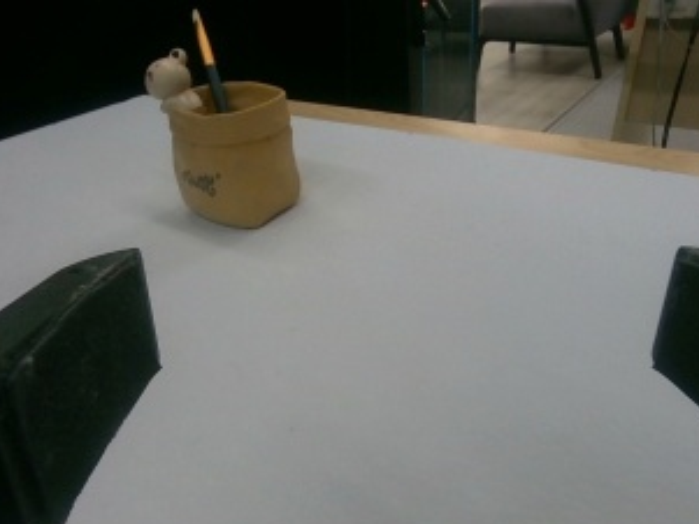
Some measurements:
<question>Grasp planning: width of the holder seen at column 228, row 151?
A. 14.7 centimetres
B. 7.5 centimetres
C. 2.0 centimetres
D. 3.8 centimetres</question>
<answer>B. 7.5 centimetres</answer>
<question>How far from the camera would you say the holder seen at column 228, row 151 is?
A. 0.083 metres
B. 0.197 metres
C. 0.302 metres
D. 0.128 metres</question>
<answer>C. 0.302 metres</answer>
